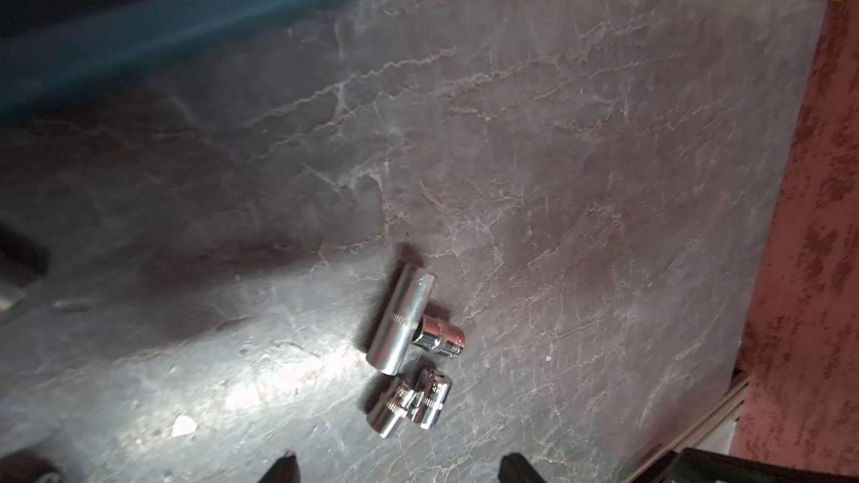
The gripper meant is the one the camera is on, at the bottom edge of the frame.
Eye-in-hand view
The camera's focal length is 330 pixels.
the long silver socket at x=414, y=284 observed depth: 15 centimeters
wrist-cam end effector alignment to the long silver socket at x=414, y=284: 1 centimeter right, 2 centimeters up
